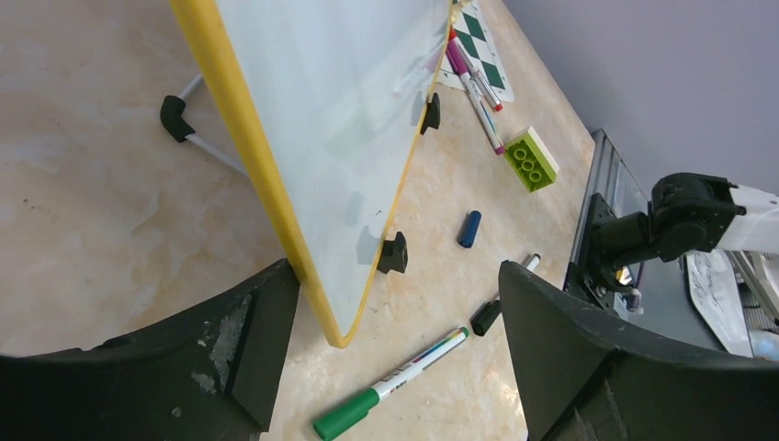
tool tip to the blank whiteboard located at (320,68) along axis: 34mm
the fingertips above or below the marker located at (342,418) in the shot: above
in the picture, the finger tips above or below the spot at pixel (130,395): above
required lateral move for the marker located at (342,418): left
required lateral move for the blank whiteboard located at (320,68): left
